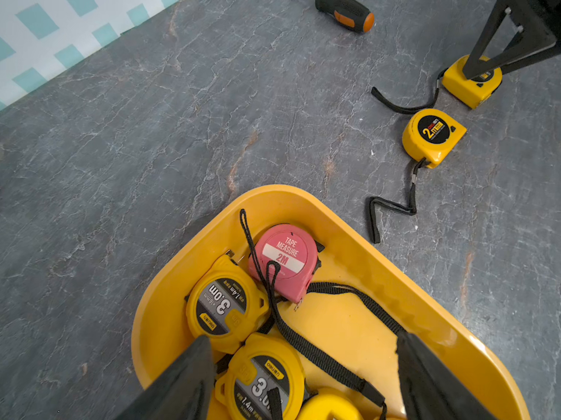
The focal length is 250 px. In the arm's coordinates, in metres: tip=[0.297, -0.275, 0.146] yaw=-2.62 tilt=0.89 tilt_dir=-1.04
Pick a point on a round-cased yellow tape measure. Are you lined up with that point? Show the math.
Round-cased yellow tape measure: at (260, 386)
Where the gripper would land, going straight down: (304, 338)
Gap right in the picture ≈ -0.031 m
Gap up in the picture ≈ -0.028 m
Picture right, in the arm's axes = (cos(yaw), sin(yaw)) = (cos(-2.62), sin(-2.62)) = (-0.867, -0.498)
Picture up, in the arm's axes = (-sin(yaw), cos(yaw)) = (0.498, -0.867)
Move = gap right × picture right + gap up × picture up = -0.031 × (-0.867, -0.498) + (-0.028) × (0.498, -0.867) = (0.013, 0.040) m
Goal = tip + move = (0.297, -0.275) + (0.013, 0.040) = (0.310, -0.235) m
Length of the move = √(0.013² + 0.040²) = 0.042 m
Lined up (within 0.02 m)? 0.042 ≥ 0.02, so no
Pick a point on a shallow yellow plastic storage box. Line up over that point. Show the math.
Shallow yellow plastic storage box: at (350, 249)
Where the gripper would land, going straight down: (304, 338)
Gap right in the picture ≈ 0.038 m
Gap up in the picture ≈ 0.061 m
Picture right, in the arm's axes = (cos(yaw), sin(yaw)) = (cos(-2.62), sin(-2.62)) = (-0.867, -0.498)
Picture up, in the arm's axes = (-sin(yaw), cos(yaw)) = (0.498, -0.867)
Move = gap right × picture right + gap up × picture up = 0.038 × (-0.867, -0.498) + 0.061 × (0.498, -0.867) = (-0.003, -0.072) m
Goal = tip + move = (0.297, -0.275) + (-0.003, -0.072) = (0.294, -0.347) m
Length of the move = √((-0.003)² + (-0.072)²) = 0.072 m
Already lined up (within 0.02 m)? 0.072 ≥ 0.02, so no
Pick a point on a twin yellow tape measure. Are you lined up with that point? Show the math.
Twin yellow tape measure: at (222, 303)
Where the gripper would land, going straight down: (304, 338)
Gap right in the picture ≈ -0.064 m
Gap up in the picture ≈ 0.024 m
Picture right, in the arm's axes = (cos(yaw), sin(yaw)) = (cos(-2.62), sin(-2.62)) = (-0.867, -0.498)
Picture up, in the arm's axes = (-sin(yaw), cos(yaw)) = (0.498, -0.867)
Move = gap right × picture right + gap up × picture up = -0.064 × (-0.867, -0.498) + 0.024 × (0.498, -0.867) = (0.067, 0.011) m
Goal = tip + move = (0.297, -0.275) + (0.067, 0.011) = (0.364, -0.264) m
Length of the move = √(0.067² + 0.011²) = 0.068 m
Lined up (within 0.02 m)? 0.068 ≥ 0.02, so no
